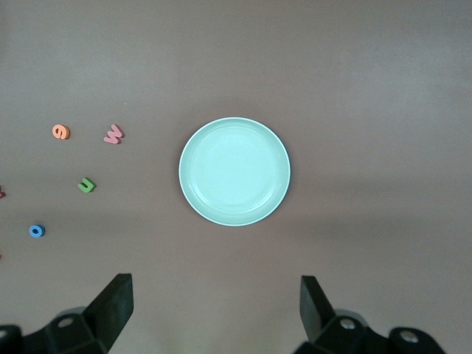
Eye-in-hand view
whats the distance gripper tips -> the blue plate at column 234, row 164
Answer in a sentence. It measures 14.6 inches.
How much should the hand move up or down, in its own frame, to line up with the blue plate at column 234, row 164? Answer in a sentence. The gripper should go 1.7 inches up.
